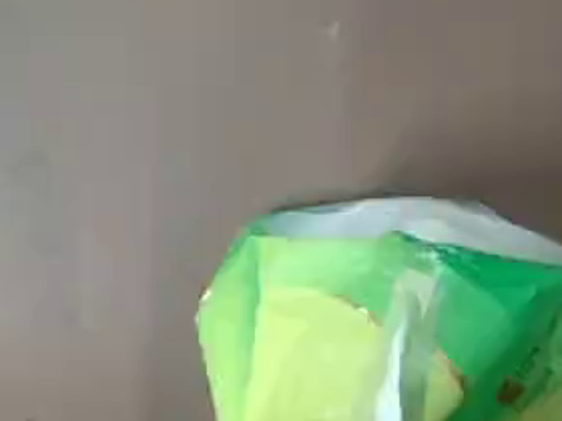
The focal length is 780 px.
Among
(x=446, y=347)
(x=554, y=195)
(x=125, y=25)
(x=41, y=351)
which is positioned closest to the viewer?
(x=446, y=347)

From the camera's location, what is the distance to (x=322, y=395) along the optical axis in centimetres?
14.5

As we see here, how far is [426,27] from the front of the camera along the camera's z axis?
20.7 cm

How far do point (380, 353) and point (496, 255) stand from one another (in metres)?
0.038

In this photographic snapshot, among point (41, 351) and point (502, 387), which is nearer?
point (502, 387)

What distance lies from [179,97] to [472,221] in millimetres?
92

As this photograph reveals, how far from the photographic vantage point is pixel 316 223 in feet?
0.627

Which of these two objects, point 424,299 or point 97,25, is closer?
point 424,299

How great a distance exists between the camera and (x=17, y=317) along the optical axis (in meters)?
0.248

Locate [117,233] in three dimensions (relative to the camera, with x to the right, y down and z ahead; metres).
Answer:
(-0.047, 0.007, 0.236)

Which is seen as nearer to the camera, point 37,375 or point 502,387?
point 502,387

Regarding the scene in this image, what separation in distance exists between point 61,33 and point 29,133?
0.030m

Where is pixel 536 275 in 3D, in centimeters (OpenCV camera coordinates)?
(5.3, 1.3, 15.5)

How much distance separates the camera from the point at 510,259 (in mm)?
161

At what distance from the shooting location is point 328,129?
8.55 inches

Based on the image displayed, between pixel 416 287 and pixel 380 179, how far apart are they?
68 mm

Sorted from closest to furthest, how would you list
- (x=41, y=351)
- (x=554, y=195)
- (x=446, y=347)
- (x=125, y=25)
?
(x=446, y=347) → (x=554, y=195) → (x=125, y=25) → (x=41, y=351)

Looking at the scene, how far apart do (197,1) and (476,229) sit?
10.1 centimetres

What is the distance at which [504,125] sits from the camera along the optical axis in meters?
0.205

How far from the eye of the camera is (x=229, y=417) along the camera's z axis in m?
0.164

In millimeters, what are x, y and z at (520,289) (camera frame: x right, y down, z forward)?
(49, 16, 152)

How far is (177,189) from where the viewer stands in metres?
0.230
